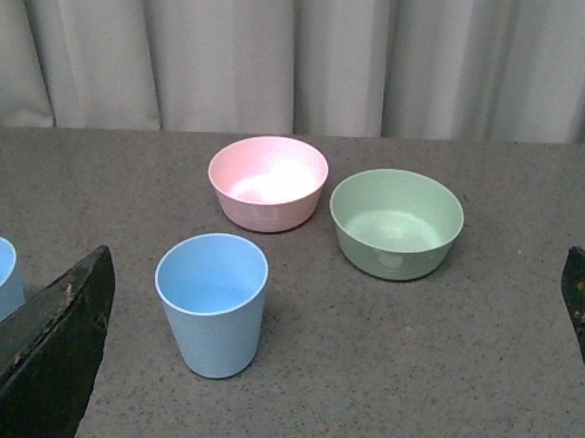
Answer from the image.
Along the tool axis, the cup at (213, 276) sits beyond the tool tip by 23.3 centimeters.
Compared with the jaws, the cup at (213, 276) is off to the left.
